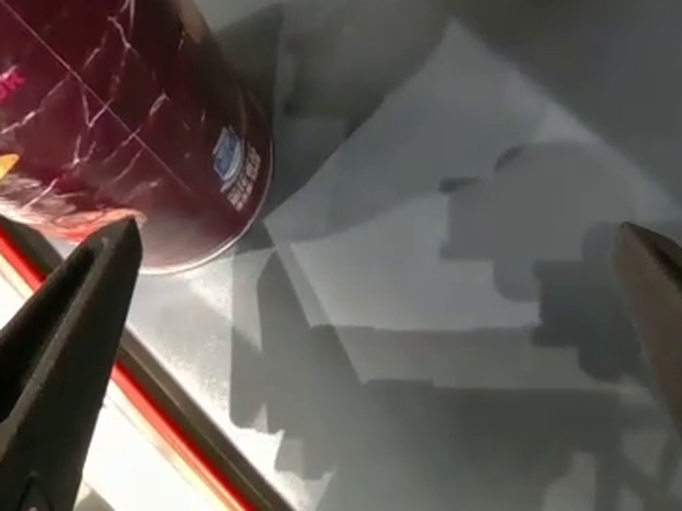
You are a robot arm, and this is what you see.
(1) Check whether the distance from the camera to the maroon can at (21, 74) exceeds 20 centimeters. Write 1 for yes and 0 for no.
Solution: 0
(2) Work out which of the spot at pixel (380, 201) and the spot at pixel (47, 433) is closer to the camera.
Solution: spot at pixel (47, 433)
(3) Which is closer to where the photo was taken from, the spot at pixel (10, 162) or the spot at pixel (348, 141)?
Solution: spot at pixel (10, 162)
(4) how far between the spot at pixel (423, 211) and the maroon can at (21, 74)
Measure in centimetres.
Solution: 12.9
(5) How far from the camera would you say the spot at pixel (433, 139) is (centimetres)?
Solution: 19.8
(6) Tell me the distance from the camera to the spot at pixel (423, 211). Measure in centimetres.
Solution: 19.4
(7) From where this photo was taken, how far away is the spot at pixel (305, 211) (centimetres)?
Solution: 19.6
(8) dist the spot at pixel (433, 139) to the spot at pixel (305, 211) (centimetres)?
Solution: 4.7
